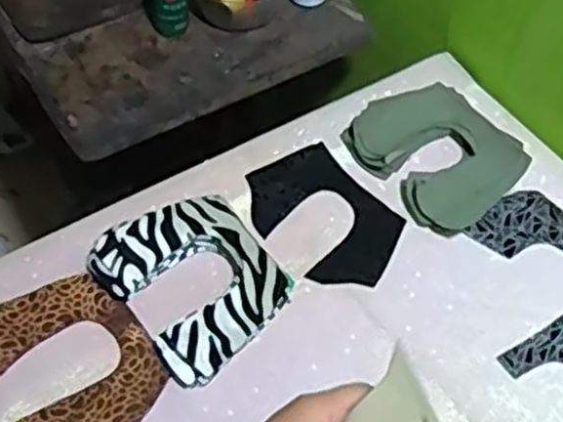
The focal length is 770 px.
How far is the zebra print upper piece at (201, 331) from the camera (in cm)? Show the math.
Edges: (113, 226), (225, 365)
Actual size ≈ 16.0 cm
Size in the image = √((225 − 113)² + (365 − 226)²) = 179 px
Distance from the camera = focal length × actual size / size in the image = 770 × 16.0 / 179 = 68.8 cm
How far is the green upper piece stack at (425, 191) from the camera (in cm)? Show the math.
Edges: (371, 101), (483, 216)
Actual size ≈ 16.4 cm
Size in the image = √((483 − 371)² + (216 − 101)²) = 161 px
Distance from the camera = focal length × actual size / size in the image = 770 × 16.4 / 161 = 78.4 cm
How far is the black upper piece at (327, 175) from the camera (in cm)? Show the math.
Edges: (253, 171), (376, 285)
Actual size ≈ 16.4 cm
Size in the image = √((376 − 253)² + (285 − 171)²) = 168 px
Distance from the camera = focal length × actual size / size in the image = 770 × 16.4 / 168 = 75.2 cm
